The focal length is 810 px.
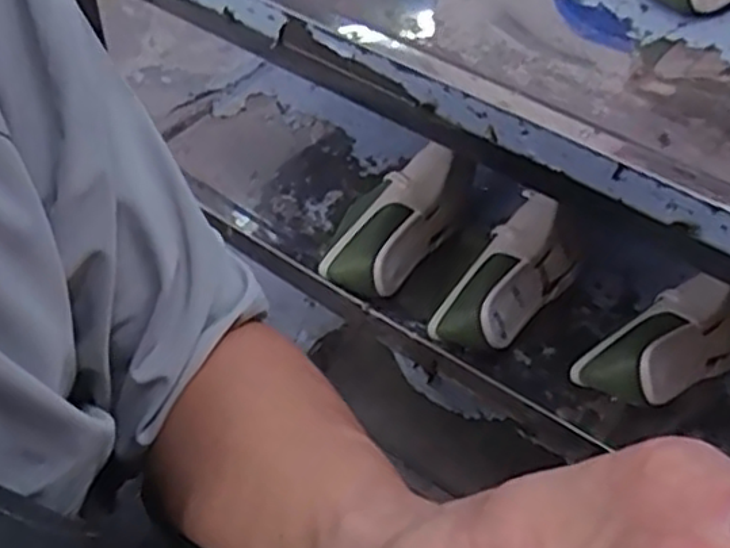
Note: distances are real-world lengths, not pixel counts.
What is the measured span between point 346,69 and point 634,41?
23.1cm

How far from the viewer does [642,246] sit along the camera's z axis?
2.418 ft

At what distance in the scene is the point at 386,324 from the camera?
0.801 m

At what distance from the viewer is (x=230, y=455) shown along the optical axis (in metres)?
0.292

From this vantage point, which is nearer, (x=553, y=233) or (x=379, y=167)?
(x=553, y=233)

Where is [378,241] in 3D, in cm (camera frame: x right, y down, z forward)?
(1.4, -3.3, 81.1)

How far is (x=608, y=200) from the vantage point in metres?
0.541

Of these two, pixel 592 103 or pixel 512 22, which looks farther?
pixel 512 22

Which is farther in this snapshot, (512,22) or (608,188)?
(512,22)

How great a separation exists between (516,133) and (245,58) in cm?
56.6

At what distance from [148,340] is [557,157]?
32.4 centimetres

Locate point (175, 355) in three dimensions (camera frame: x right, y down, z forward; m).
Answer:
(-0.075, 0.032, 0.323)

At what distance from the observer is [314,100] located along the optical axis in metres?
1.010

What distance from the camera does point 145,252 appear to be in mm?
308

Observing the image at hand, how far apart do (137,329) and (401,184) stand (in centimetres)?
55.9

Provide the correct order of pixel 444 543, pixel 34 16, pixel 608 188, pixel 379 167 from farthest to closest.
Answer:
pixel 379 167
pixel 608 188
pixel 34 16
pixel 444 543

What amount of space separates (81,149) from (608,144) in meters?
0.368

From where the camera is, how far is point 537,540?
0.445 ft

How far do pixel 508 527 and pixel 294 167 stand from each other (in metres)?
0.837

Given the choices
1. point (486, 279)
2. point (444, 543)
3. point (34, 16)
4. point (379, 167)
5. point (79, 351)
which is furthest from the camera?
point (379, 167)

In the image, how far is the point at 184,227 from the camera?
332mm

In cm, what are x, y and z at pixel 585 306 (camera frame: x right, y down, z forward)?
(22.4, 3.3, 82.1)

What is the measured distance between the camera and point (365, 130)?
3.242 ft
